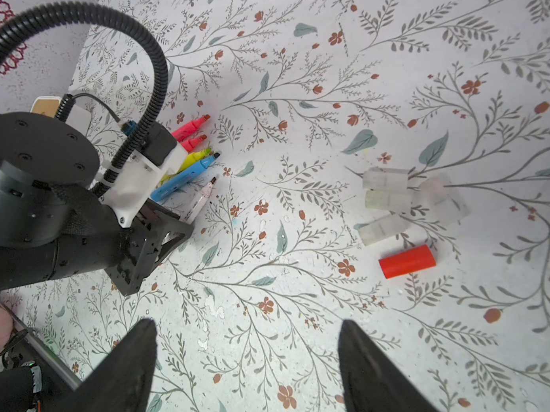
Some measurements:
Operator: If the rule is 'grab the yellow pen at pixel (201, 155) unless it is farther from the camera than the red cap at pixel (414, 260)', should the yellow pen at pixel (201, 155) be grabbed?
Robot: no
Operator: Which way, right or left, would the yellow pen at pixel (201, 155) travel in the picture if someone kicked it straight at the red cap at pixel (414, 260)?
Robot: right
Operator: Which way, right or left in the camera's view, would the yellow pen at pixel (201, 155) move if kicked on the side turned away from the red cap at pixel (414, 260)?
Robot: right
